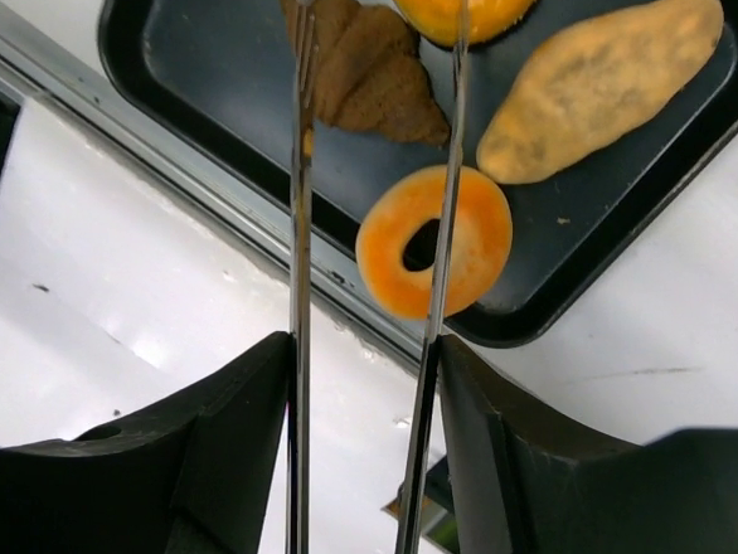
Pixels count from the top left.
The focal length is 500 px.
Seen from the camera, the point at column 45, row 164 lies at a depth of 37 cm.
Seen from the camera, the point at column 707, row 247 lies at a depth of 29 cm.
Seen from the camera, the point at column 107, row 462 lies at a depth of 5 cm.
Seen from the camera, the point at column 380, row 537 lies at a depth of 44 cm.
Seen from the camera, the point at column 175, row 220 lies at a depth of 37 cm.
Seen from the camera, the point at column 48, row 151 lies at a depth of 37 cm.
